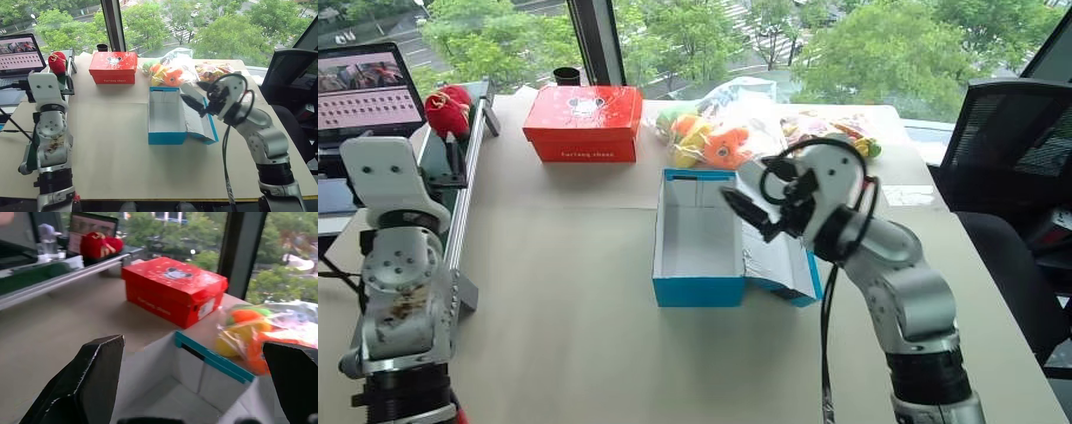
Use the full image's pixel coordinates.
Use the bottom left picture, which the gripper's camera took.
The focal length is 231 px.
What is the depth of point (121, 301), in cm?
62.9
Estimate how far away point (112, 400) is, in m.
0.08
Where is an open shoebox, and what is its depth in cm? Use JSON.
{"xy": [187, 386], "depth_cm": 33.8}
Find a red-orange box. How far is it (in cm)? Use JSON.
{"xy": [173, 290], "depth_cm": 48.5}
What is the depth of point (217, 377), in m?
0.29
